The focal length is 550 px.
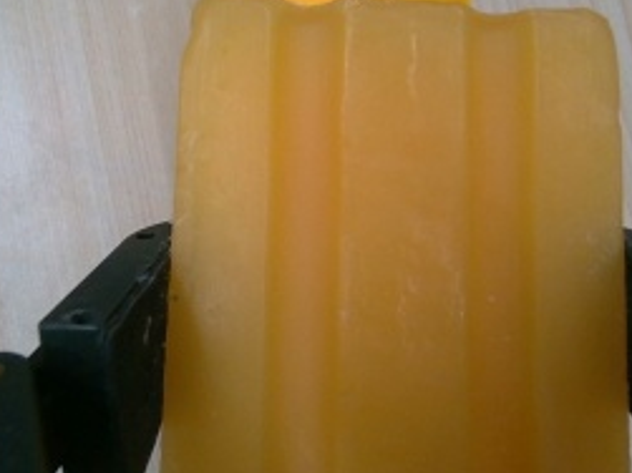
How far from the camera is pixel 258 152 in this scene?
8.1 centimetres

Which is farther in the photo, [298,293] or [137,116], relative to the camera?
[137,116]

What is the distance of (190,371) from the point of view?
81mm

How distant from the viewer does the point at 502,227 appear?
0.079m

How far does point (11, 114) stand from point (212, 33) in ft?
0.470

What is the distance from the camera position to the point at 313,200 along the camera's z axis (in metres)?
0.079

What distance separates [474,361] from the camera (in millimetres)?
78

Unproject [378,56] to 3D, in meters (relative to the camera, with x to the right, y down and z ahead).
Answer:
(0.009, -0.027, 0.079)

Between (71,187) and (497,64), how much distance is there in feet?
0.517

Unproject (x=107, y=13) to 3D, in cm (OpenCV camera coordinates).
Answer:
(-7.7, -8.3, 20.1)

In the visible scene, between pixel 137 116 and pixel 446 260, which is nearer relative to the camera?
pixel 446 260

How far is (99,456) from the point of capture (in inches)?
2.76

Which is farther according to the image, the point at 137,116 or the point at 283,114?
the point at 137,116

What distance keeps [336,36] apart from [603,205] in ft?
0.153

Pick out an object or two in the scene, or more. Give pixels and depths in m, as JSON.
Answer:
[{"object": "ridged yellow-orange block", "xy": [401, 250], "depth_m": 0.078}]

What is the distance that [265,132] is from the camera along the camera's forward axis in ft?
0.266

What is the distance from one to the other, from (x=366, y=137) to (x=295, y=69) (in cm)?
1.5

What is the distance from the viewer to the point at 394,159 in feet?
0.258
